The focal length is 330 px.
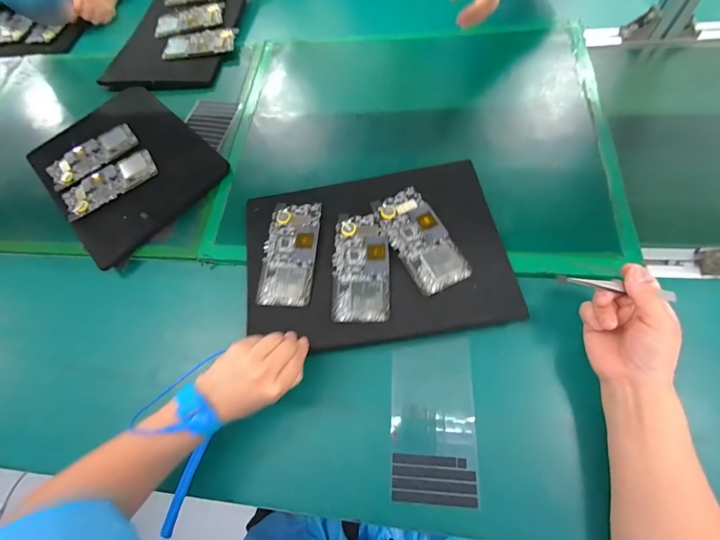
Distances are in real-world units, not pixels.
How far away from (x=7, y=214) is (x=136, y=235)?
377mm

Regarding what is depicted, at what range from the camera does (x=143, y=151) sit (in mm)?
561

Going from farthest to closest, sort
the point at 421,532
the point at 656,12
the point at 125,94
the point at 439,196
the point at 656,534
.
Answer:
the point at 125,94, the point at 656,12, the point at 439,196, the point at 421,532, the point at 656,534

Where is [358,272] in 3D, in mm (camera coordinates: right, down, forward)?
(-2, 4, 433)

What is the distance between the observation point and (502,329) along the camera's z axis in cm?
43.4

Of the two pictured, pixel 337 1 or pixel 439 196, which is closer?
pixel 439 196

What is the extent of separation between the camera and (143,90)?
62.8 cm

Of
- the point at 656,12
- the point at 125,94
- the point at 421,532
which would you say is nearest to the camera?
the point at 421,532

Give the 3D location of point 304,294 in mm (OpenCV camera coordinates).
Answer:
(-73, 32, 431)

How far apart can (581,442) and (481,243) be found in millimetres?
246

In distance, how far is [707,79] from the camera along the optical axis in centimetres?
53.7

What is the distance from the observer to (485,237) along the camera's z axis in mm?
436

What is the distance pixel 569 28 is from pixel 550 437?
0.654 m

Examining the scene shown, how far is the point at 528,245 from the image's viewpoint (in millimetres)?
480

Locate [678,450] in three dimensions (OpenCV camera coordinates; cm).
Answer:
(28.0, 15.8, 29.1)

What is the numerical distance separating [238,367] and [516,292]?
1.065ft

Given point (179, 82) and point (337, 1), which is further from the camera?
point (337, 1)

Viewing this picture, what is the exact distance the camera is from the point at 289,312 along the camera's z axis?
1.411 ft

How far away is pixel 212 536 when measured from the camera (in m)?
0.558

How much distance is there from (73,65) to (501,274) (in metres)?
1.016

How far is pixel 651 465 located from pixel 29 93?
1197 millimetres

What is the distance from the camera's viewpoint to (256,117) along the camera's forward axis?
0.585 meters

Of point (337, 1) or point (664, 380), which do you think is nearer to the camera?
point (664, 380)
